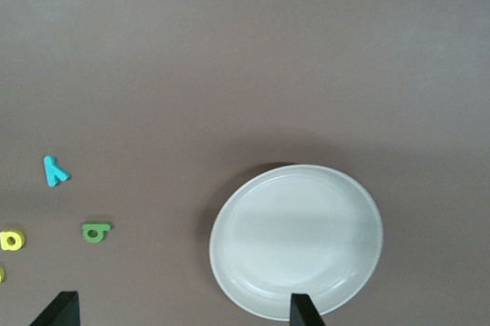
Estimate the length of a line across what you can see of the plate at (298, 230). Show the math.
Physical size ≈ 20.1 cm
Edges: (210, 256), (381, 226)
Size in the image = √((381 - 210)² + (256 - 226)²) = 174 px
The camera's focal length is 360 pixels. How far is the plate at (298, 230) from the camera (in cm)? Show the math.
Depth = focal length · physical size / size in the image = 360 · 20.1 / 174 = 41.6 cm
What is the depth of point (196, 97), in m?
0.387
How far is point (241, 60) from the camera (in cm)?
37.7
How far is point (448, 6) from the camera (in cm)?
36.6
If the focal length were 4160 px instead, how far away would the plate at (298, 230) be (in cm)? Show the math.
Depth = focal length · physical size / size in the image = 4160 · 20.1 / 174 = 480.6 cm
